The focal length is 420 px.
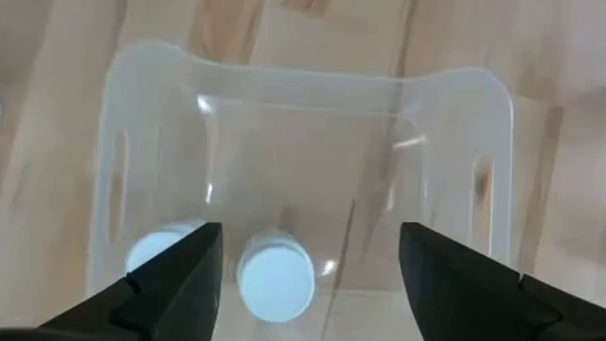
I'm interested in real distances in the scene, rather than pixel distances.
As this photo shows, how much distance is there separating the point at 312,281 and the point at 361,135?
121 mm

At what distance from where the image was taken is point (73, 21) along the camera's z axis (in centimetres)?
27.1

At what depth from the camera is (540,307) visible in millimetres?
66

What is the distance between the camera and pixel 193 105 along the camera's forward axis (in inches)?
10.90

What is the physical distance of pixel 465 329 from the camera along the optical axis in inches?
3.14

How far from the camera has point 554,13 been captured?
0.314m

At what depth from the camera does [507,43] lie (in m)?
0.308

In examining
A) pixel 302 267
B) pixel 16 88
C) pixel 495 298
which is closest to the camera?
pixel 495 298

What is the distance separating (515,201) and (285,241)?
0.174 meters

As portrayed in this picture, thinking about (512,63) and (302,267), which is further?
(512,63)

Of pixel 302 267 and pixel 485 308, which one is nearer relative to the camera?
pixel 485 308

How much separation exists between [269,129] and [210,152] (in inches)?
1.63

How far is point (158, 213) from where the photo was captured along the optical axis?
10.57 inches

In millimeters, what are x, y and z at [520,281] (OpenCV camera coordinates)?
(38, 19, 75)

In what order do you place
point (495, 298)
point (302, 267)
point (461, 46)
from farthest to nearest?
point (461, 46) → point (302, 267) → point (495, 298)

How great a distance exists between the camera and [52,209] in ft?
0.854

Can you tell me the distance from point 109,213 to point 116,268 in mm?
35

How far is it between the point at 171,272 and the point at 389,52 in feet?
0.844

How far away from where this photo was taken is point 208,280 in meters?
0.086

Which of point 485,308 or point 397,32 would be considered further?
point 397,32

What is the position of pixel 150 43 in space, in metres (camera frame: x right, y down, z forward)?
(-0.101, -0.084, 0.276)

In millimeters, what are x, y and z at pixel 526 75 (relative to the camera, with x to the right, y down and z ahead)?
(158, -67, 308)
